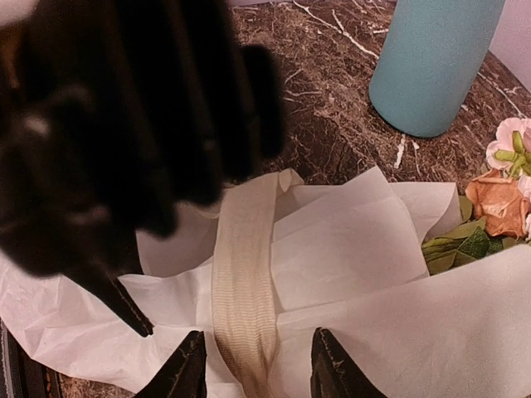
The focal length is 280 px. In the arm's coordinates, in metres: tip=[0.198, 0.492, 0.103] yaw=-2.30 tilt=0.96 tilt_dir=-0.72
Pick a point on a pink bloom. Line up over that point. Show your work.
Pink bloom: pixel (502, 134)
Spot straight below the gripper: (259, 343)
Error right in the image ≈ 0.251 m
Error up in the image ≈ 0.162 m
Image right, in the arm's axes = (cos(yaw), sin(yaw)) = (cos(-2.30), sin(-2.30)) = (-0.666, -0.746)
Image up, in the arm's axes = (-sin(yaw), cos(yaw)) = (0.746, -0.666)
Move = error right × image right + error up × image up = 0.251 × (-0.666, -0.746) + 0.162 × (0.746, -0.666) = (-0.046, -0.295) m
New position = tip + move = (0.198, 0.492) + (-0.046, -0.295) = (0.152, 0.197) m
Distance to move = √((-0.046)² + (-0.295)²) = 0.299 m
Lined up already (within 0.02 m)? 0.299 ≥ 0.02, so no
